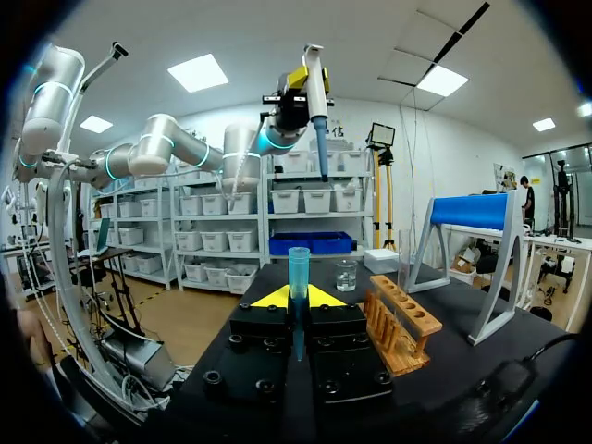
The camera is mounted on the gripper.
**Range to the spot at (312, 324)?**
Close to 7.8 cm.

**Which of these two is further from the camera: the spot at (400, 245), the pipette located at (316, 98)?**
That would be the spot at (400, 245).

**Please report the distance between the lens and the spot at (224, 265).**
231.0 cm.

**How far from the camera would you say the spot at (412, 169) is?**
Roughly 247.1 cm.

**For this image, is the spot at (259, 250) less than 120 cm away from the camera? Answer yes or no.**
no

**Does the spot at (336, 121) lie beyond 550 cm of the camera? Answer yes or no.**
no

